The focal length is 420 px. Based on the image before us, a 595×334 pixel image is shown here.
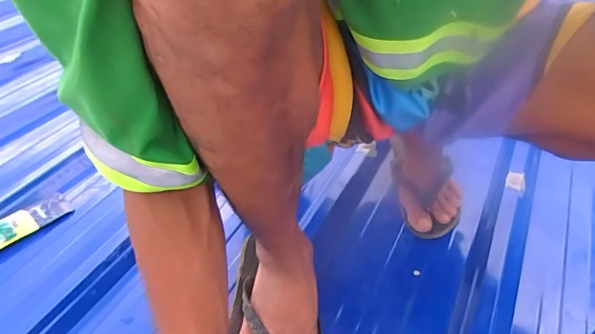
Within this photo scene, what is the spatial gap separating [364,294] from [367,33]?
1.206 ft

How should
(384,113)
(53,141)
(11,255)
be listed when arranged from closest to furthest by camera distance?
(384,113), (11,255), (53,141)

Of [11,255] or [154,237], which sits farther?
[11,255]

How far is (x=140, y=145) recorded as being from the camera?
0.274 m

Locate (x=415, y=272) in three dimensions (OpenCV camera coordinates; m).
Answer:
(0.165, 0.147, 0.567)

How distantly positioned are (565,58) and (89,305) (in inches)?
24.43

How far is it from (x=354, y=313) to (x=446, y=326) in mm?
117

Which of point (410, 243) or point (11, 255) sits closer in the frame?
point (410, 243)

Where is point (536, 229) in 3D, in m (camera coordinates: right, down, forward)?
(0.359, 0.093, 0.595)

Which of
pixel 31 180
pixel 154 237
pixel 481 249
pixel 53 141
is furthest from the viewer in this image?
pixel 53 141

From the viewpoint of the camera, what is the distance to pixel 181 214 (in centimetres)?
34.9

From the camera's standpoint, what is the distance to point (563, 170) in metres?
0.668

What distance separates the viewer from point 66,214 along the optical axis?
0.720 meters

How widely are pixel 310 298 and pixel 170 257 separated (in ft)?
0.600

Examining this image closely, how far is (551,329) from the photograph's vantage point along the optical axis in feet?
1.563

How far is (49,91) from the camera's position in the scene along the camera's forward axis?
109.7cm

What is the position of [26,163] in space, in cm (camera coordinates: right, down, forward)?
(-50.4, -0.6, 84.2)

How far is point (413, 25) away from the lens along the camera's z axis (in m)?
0.302

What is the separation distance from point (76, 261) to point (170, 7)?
559mm

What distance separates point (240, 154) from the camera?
0.256 meters

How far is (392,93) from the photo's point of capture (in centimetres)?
41.5

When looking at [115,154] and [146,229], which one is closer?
[115,154]

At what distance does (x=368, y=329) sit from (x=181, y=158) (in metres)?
0.350
